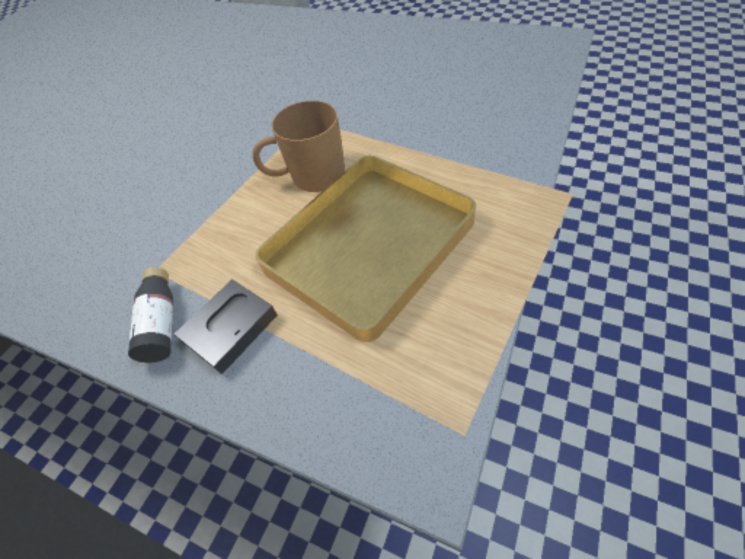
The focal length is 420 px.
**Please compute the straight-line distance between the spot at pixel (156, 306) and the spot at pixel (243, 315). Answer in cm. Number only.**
10.2

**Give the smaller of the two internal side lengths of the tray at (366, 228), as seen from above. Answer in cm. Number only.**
18.4

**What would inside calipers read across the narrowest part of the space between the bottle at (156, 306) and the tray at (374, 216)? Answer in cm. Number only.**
11.0

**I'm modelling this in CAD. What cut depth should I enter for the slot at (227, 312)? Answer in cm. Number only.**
0.6

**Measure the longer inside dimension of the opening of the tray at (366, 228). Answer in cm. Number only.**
22.7

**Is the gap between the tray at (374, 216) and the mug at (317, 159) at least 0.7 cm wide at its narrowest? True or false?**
true

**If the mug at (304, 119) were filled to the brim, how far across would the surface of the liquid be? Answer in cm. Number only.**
8.8

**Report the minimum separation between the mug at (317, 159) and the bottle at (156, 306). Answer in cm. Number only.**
19.1

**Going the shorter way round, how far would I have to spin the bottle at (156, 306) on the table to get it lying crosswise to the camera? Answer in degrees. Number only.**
76

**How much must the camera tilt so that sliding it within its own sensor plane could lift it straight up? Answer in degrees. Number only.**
54

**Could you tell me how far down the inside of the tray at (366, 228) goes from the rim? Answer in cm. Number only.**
2.6

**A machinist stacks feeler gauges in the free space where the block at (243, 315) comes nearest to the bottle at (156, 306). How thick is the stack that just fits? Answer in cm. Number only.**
0.6

